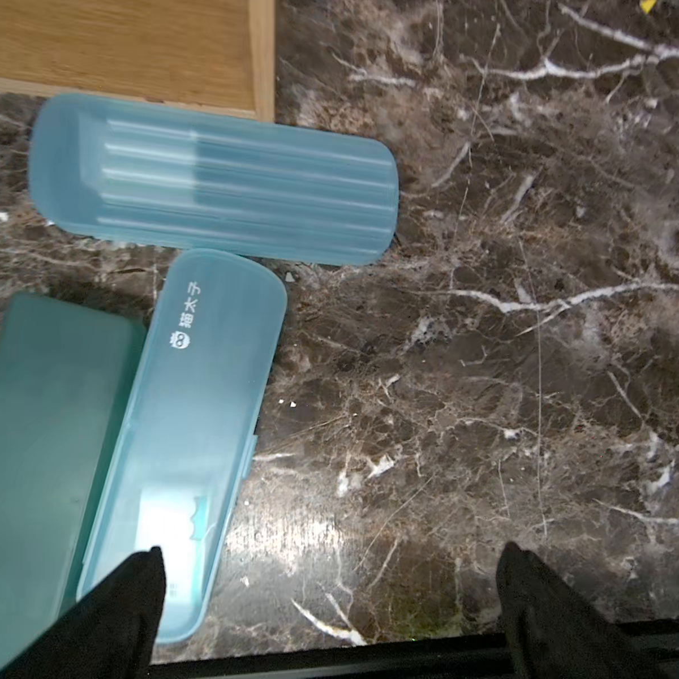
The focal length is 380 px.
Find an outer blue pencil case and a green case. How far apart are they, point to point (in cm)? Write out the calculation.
Outer blue pencil case: at (141, 173), depth ≈ 22.3 cm
Green case: at (51, 411), depth ≈ 20.9 cm
Gap across the image ≈ 13.5 cm
Depth gap = 22.3 - 20.9 = 1.4 cm
Distance = √(gap across the image² + depth gap²) = √(13.5² + 1.4²) = 13.6 cm
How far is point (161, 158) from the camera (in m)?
0.222
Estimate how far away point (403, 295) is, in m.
0.263
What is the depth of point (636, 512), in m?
0.279
